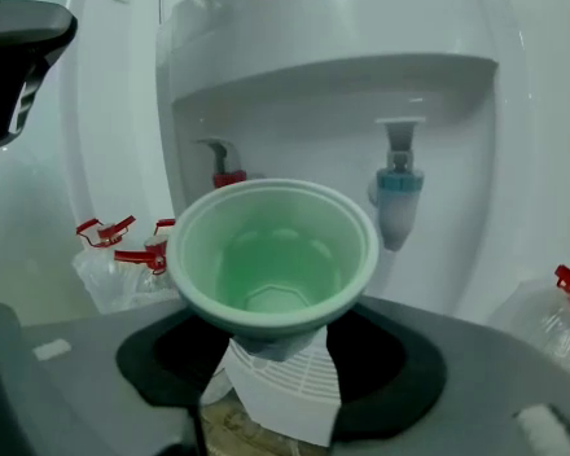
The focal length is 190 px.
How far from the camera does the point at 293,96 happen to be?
123 mm

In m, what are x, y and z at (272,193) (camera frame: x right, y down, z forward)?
(-0.006, -0.015, 0.086)

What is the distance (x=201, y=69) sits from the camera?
114 millimetres

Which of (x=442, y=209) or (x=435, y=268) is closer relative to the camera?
(x=442, y=209)

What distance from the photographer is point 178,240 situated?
6.3 centimetres

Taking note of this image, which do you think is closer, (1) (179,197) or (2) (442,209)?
(2) (442,209)

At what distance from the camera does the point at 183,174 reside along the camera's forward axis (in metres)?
0.167

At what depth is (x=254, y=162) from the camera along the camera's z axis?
0.163 m

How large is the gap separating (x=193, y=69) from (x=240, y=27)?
5.2cm

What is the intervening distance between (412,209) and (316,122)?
0.296 feet

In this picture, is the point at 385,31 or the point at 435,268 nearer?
the point at 385,31

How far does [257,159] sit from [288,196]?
0.298 feet

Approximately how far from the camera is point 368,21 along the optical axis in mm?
68

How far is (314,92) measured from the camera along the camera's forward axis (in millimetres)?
117

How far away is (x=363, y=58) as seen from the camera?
80 mm

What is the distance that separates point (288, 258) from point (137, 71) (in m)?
0.880

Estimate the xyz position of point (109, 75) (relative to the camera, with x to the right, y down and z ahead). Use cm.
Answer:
(-66.8, -54.2, 43.2)

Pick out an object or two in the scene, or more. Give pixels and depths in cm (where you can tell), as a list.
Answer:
- white water dispenser (342, 44)
- green cup (275, 261): 10.2 cm
- red tap (228, 175): 12.2 cm
